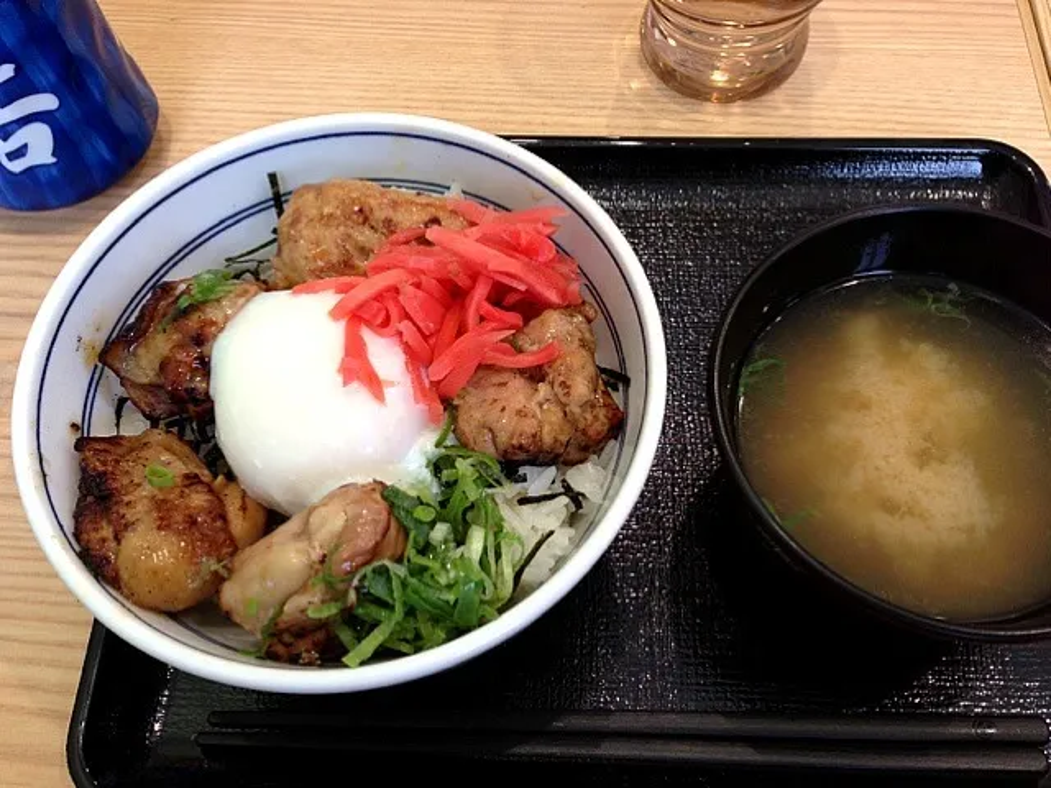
How far off is the black chopsticks at [662, 737] from whoever took this picture, in cm? Digits only.
34.4
Judging from the image, how far is the grilled chicken piece at [347, 227] from the bowl rim at [401, 664], in cm? Digits only.
11.7
Check whether the distance from the camera to the grilled chicken piece at [347, 227] exceeds 62 centimeters.
no
What depth does the camera see the rice bowl of donburi at [339, 401] at, in cm? Digits only.
34.2
Can you tell how far the white ceramic bowl at [234, 224] is from the camera, in cm? Digits only.
37.7
For this image, determine the depth of the poached egg at [311, 406]. Give it in cm. Digits only.
34.3
What's the straight distance from the black chopsticks at [662, 737] over to the rice bowl of donburi at [339, 401], in cm? Digits only.
11.3
